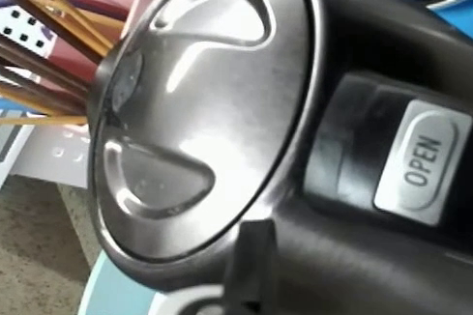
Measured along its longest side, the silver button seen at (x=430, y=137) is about 29mm.
